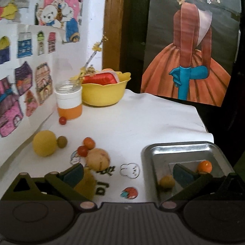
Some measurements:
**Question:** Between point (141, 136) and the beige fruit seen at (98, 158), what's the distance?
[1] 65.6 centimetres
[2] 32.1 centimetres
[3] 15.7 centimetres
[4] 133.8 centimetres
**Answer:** 3

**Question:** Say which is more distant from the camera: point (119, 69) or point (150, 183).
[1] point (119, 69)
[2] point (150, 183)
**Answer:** 1

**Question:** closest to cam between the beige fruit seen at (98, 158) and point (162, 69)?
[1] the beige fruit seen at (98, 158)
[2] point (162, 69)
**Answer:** 1

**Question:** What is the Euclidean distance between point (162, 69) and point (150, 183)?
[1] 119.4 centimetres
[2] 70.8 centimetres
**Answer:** 2

